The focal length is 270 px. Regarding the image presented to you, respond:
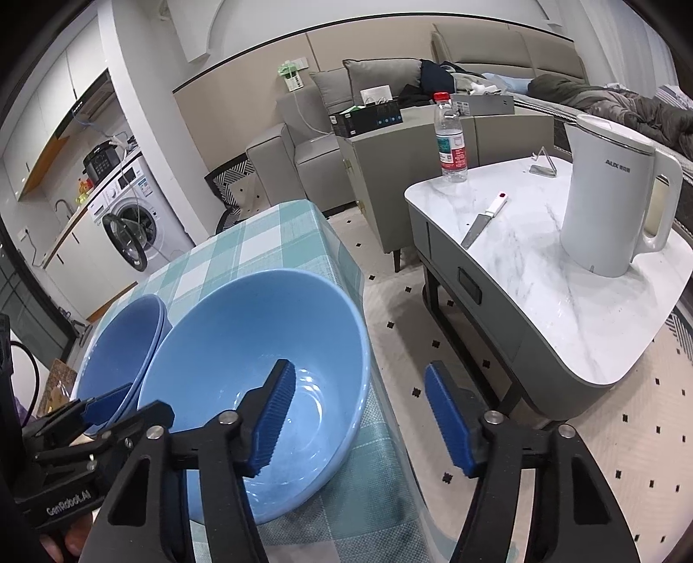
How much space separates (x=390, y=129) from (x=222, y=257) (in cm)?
52.5

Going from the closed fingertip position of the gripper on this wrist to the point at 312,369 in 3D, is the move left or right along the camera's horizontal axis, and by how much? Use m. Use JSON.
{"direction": "left", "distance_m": 0.035}

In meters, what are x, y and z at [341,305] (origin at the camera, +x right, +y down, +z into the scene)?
(-0.009, 0.003, 0.144)

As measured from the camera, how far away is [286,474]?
0.149 metres

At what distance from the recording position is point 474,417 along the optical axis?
0.251 feet

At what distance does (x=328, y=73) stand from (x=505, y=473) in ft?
5.914

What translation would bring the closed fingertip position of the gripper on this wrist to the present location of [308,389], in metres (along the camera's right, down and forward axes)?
(-0.039, 0.030, 0.059)

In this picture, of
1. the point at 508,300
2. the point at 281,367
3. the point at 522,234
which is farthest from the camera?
the point at 522,234

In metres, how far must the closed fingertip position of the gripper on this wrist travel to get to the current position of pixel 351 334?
0.021

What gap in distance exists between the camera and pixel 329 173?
3.825ft

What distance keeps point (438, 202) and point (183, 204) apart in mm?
1515

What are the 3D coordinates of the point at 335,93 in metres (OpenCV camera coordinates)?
(-0.145, -1.239, 1.237)

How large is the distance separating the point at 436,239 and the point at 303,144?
4.236 feet

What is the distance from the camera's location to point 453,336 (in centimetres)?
68.9

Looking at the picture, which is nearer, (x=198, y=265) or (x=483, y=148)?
(x=198, y=265)

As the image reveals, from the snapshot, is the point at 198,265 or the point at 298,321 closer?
the point at 298,321

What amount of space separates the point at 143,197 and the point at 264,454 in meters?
1.788

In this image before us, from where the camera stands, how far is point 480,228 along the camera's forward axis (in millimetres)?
423

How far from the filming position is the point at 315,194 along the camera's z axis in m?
1.247

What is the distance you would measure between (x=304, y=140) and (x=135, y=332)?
171.8 centimetres

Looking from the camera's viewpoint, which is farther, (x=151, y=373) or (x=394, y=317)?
(x=394, y=317)

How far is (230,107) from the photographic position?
4.411ft

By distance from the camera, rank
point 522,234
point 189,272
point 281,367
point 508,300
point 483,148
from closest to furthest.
point 281,367 < point 508,300 < point 522,234 < point 189,272 < point 483,148

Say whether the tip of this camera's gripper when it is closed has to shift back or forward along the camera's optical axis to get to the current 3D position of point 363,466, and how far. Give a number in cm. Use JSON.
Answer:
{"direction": "forward", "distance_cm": 2.6}

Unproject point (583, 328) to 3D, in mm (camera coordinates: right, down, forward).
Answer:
(284, 36, 246)

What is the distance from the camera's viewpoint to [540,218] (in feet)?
1.337

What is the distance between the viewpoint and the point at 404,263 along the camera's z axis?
0.956 m
